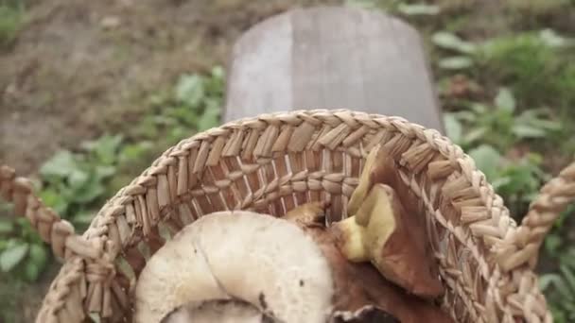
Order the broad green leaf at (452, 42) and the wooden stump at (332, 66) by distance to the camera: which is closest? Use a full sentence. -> In the depth comparison of the broad green leaf at (452, 42) and the wooden stump at (332, 66), the closer one is the wooden stump.
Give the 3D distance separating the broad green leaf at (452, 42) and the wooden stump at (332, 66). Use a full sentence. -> The straight-line distance between the broad green leaf at (452, 42) and the wooden stump at (332, 66) is 0.39 metres.
